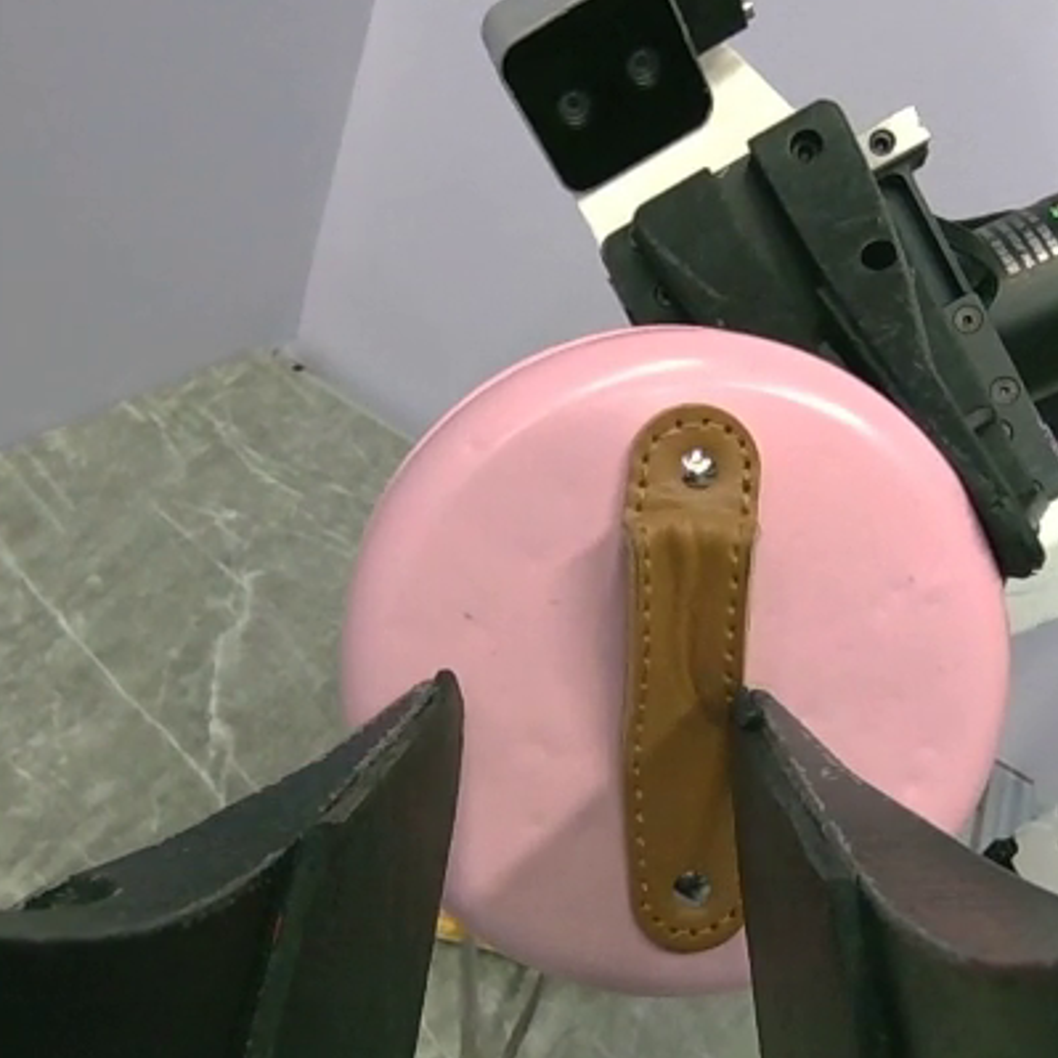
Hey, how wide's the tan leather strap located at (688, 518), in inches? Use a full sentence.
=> In reality, the tan leather strap located at (688, 518) is 0.6 in wide.
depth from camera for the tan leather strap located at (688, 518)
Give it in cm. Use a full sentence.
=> The depth of the tan leather strap located at (688, 518) is 14.0 cm.
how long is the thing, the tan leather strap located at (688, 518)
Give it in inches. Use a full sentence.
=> In the real world, the longest dimension of the tan leather strap located at (688, 518) is about 3.1 in.
